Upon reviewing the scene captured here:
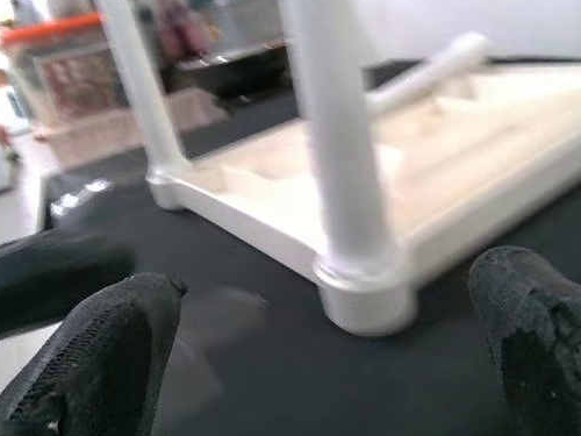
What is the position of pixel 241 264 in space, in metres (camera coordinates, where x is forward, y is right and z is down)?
(0.373, -0.039, 0.037)

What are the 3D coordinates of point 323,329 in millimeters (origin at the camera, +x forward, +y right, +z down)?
(285, 20, 68)

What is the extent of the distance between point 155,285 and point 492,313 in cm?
6.4

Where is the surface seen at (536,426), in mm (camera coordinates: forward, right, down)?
(75, 39, 33)

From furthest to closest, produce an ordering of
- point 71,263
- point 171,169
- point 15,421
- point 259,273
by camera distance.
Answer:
point 171,169 → point 259,273 → point 71,263 → point 15,421

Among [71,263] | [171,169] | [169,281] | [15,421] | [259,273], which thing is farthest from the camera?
[171,169]

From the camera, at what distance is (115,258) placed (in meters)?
0.16

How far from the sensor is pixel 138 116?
1.607 feet

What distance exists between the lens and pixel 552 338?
0.232ft

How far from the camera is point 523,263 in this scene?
0.09m

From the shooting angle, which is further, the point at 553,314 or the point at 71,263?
the point at 71,263

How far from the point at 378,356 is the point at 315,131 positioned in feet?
0.41

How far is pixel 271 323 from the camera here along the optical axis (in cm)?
30.0

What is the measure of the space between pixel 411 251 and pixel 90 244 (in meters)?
0.18

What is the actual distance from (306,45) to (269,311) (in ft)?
0.56

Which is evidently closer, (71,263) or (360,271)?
(71,263)

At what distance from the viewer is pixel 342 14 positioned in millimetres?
214

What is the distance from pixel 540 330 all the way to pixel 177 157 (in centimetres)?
46.9

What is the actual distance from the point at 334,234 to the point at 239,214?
16.0cm

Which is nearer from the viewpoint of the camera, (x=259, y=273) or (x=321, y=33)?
(x=321, y=33)

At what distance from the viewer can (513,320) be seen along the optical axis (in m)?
0.08

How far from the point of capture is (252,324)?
30.3cm

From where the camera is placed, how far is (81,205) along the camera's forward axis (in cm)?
64.6
